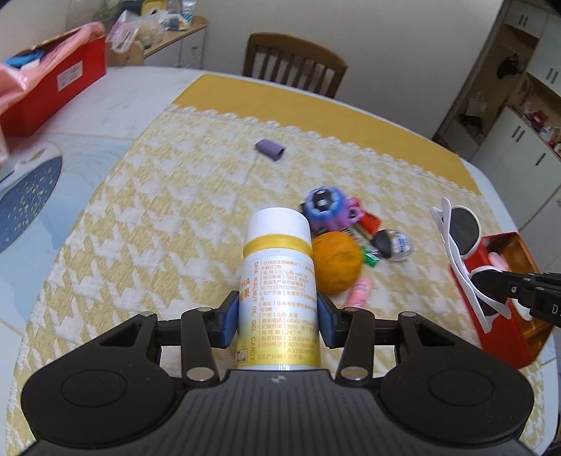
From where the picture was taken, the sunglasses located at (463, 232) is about 17.6 cm away.
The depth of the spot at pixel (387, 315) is 23.9 cm.
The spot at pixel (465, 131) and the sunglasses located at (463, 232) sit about 299.8 cm from each other.
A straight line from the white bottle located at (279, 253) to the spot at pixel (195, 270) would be 11.3 cm long.
